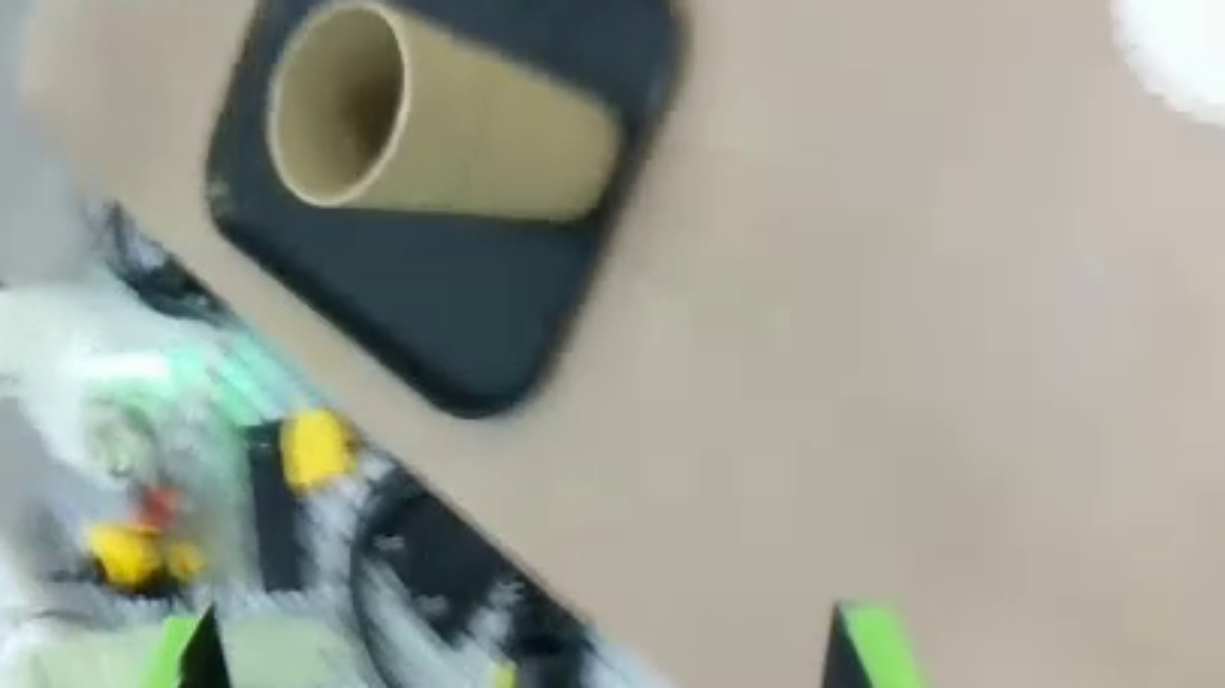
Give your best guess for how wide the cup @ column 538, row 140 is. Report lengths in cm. Around 7.6 cm.
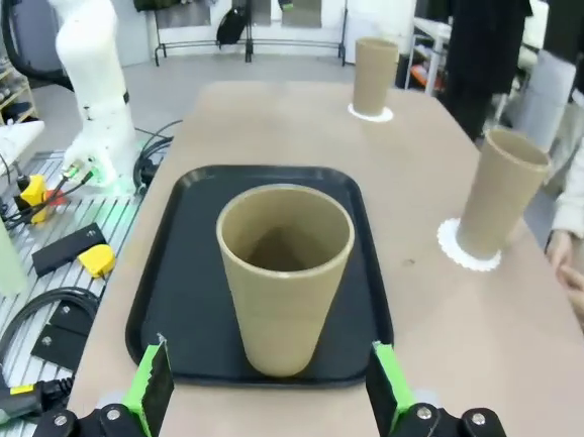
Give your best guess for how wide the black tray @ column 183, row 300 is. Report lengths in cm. Around 26.1 cm.
